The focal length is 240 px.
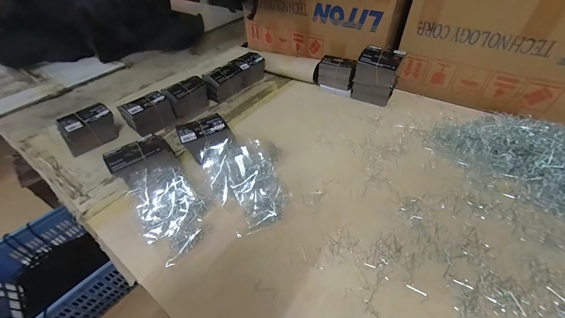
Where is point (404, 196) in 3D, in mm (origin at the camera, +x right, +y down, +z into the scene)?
(232, 71, 455)

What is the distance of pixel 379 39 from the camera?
0.69 meters

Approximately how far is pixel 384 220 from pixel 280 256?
193 millimetres

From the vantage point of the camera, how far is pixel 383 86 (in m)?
0.62

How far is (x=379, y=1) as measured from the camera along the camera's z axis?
63.9 centimetres

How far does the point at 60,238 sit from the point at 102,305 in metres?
0.35

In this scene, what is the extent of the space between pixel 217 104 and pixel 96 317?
926 millimetres

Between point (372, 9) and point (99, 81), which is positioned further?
point (99, 81)

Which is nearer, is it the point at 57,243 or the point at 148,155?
the point at 148,155

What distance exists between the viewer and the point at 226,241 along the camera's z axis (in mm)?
401

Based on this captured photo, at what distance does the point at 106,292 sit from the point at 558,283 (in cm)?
119.8

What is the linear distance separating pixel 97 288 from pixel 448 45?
4.268ft

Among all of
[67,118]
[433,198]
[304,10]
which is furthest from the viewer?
[304,10]

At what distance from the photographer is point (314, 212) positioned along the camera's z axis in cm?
44.1

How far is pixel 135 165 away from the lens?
1.485ft

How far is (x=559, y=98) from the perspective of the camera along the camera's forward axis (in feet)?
1.80

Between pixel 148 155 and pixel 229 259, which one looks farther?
pixel 148 155

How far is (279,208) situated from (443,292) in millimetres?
276

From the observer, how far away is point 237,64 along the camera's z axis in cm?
71.9

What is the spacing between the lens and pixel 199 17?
3.310 feet

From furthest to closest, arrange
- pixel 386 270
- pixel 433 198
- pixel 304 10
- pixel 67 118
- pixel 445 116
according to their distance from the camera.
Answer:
1. pixel 304 10
2. pixel 445 116
3. pixel 67 118
4. pixel 433 198
5. pixel 386 270

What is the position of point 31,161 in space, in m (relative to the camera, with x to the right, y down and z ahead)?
(-0.597, 0.006, 0.571)

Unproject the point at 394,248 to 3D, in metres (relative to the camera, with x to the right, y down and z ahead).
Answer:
(0.182, 0.145, 0.390)
